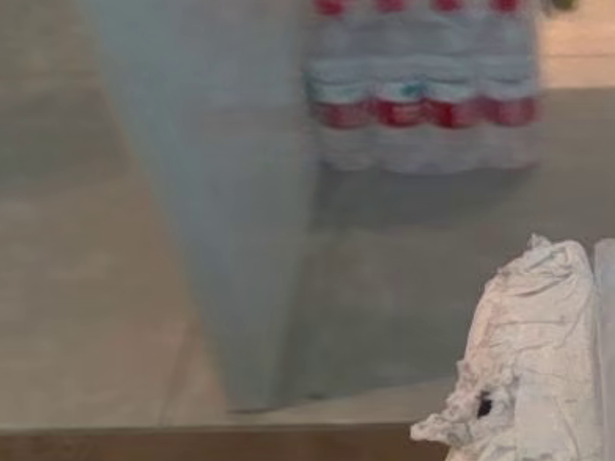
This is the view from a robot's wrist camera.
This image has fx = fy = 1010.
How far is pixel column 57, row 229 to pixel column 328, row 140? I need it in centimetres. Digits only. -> 32.3
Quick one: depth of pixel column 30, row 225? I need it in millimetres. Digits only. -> 1248
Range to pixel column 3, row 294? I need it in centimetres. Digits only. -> 116.2
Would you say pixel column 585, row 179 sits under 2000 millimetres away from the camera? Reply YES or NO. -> YES.
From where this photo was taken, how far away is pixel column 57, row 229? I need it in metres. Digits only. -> 1.230
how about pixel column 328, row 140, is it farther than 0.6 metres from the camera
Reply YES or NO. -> YES.
